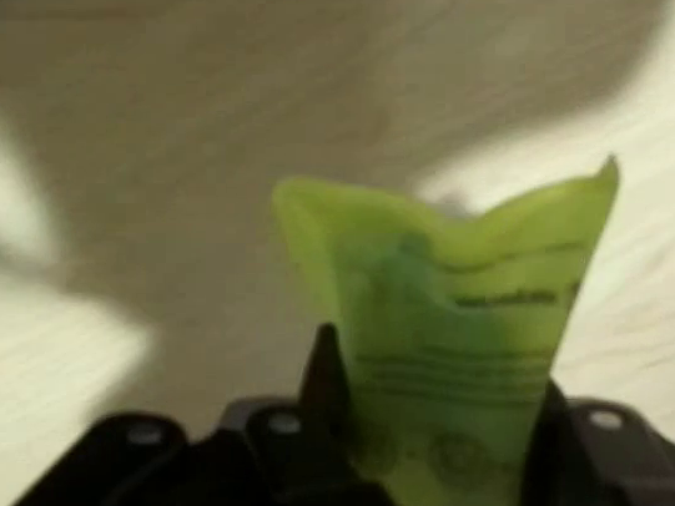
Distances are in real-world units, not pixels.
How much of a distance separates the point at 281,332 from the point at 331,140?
7.9 cm

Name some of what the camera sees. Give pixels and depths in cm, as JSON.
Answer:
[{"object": "green packet", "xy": [456, 369], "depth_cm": 14.1}]

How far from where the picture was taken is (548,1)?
31.0 centimetres

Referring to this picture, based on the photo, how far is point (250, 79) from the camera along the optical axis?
297 millimetres

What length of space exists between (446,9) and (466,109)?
3.6 cm

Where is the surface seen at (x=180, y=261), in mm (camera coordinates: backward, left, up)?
(-323, 57, -3)

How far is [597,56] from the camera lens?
0.324 metres

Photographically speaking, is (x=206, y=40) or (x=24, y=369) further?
(x=24, y=369)

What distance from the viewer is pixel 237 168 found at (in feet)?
1.020

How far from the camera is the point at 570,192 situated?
0.141 metres

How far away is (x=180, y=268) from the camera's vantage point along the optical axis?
32.4 cm

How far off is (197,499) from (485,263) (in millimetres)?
57

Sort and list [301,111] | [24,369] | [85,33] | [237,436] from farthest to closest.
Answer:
[24,369]
[301,111]
[85,33]
[237,436]

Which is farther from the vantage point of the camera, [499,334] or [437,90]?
[437,90]

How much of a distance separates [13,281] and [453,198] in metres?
0.160

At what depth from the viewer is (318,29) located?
0.967ft

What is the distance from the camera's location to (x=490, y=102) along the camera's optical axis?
323 millimetres

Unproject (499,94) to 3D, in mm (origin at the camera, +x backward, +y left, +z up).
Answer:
(-322, -54, 54)
